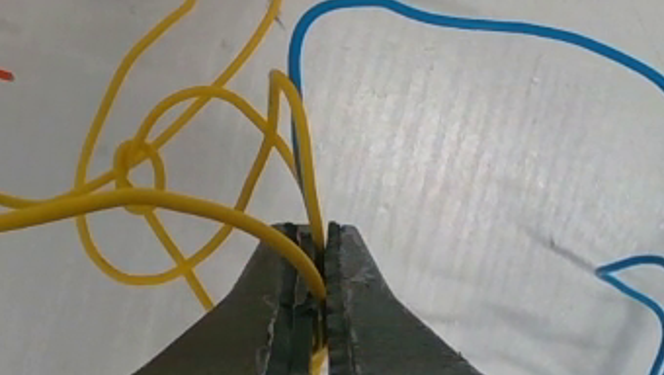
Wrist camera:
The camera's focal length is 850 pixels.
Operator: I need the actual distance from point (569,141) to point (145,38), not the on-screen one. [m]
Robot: I'd say 0.107 m.
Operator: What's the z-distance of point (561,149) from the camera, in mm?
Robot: Approximately 213 mm.
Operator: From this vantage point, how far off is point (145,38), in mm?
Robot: The depth is 193 mm.
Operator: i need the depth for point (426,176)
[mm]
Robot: That's 209 mm.
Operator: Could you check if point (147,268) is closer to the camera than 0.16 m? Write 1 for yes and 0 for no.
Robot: 0
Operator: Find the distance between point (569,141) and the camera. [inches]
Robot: Estimated at 8.4 in.
